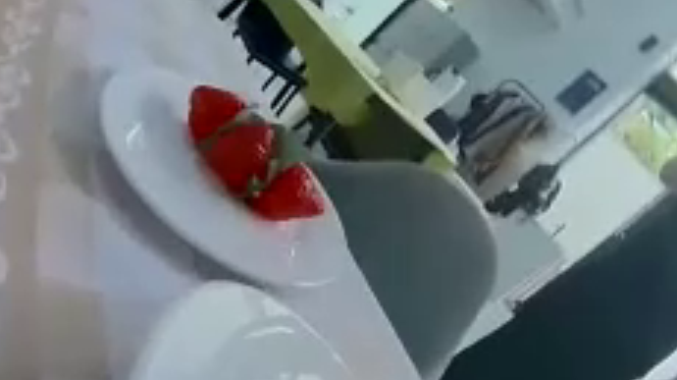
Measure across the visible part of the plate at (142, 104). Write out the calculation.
Physical size ≈ 13.2 cm
Edge pixels: (106, 86), (319, 281)
Apparent size = √((319 - 106)² + (281 - 86)²) = 289 px
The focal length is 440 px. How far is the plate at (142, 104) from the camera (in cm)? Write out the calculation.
Distance from the camera = focal length · physical size / apparent size = 440 · 13.2 / 289 = 20.1 cm
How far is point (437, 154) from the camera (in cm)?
170.4
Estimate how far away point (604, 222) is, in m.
3.551
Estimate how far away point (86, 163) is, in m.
0.157
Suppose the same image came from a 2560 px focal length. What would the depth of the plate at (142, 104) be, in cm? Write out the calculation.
Distance from the camera = focal length · physical size / apparent size = 2560 · 13.2 / 289 = 116.9 cm
